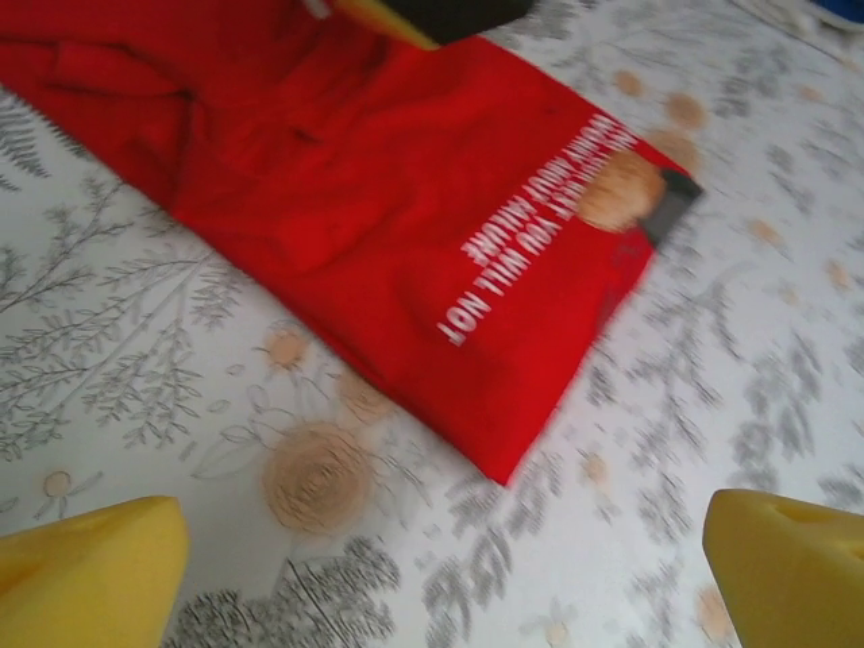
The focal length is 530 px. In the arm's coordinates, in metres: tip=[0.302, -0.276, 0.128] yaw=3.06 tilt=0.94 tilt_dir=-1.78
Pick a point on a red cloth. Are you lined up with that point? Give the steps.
Red cloth: pixel (340, 158)
Where the gripper would land if lowered straight down: (396, 556)
Gap right in the picture ≈ -0.030 m
Gap up in the picture ≈ 0.162 m
Picture right, in the arm's axes = (cos(yaw), sin(yaw)) = (cos(3.06), sin(3.06)) = (-0.997, 0.082)
Picture up, in the arm's axes = (-sin(yaw), cos(yaw)) = (-0.082, -0.997)
Move = gap right × picture right + gap up × picture up = -0.030 × (-0.997, 0.082) + 0.162 × (-0.082, -0.997) = (0.017, -0.164) m
New position = tip + move = (0.302, -0.276) + (0.017, -0.164) = (0.319, -0.440) m
Distance to move = √(0.017² + (-0.164)²) = 0.165 m
Lined up (within 0.02 m)? 0.165 ≥ 0.02, so no
